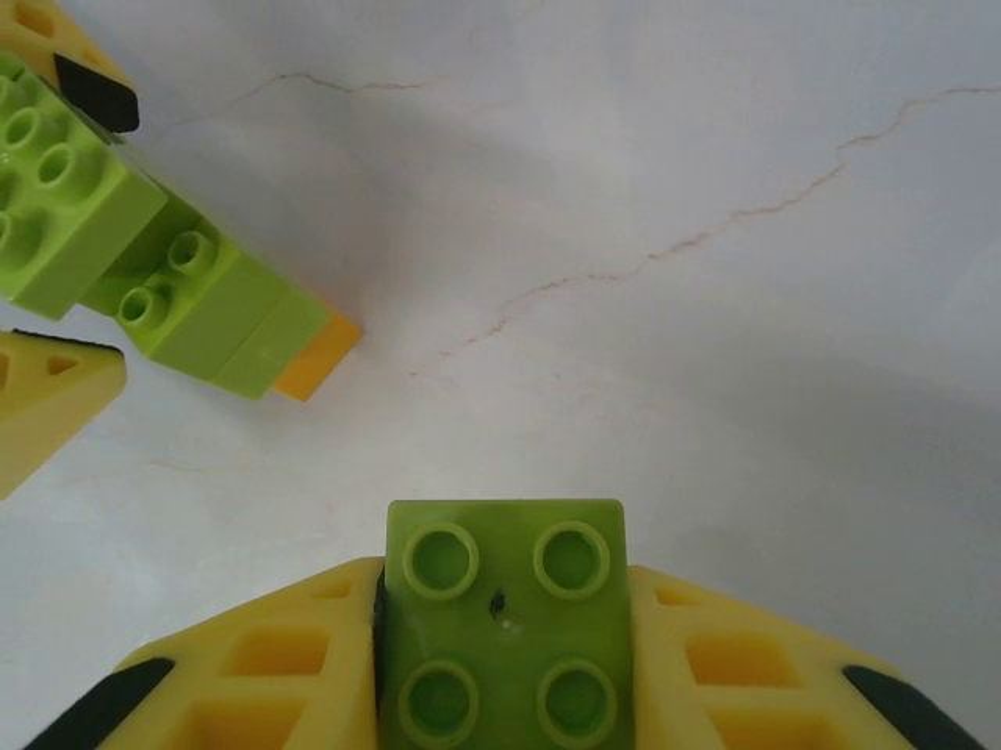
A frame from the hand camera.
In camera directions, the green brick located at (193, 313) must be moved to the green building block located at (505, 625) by 70mm to the right, 45mm down and 62mm back.
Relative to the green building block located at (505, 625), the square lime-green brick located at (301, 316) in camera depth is farther.
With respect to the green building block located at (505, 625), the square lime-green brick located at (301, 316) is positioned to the left in the frame.
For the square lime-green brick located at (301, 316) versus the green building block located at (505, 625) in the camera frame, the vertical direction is up.
